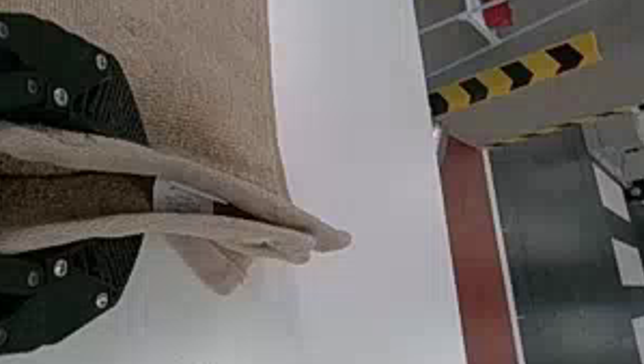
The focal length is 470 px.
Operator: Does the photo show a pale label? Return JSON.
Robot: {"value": true}
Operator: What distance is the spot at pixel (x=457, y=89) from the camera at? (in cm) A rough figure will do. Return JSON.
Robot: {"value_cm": 218}
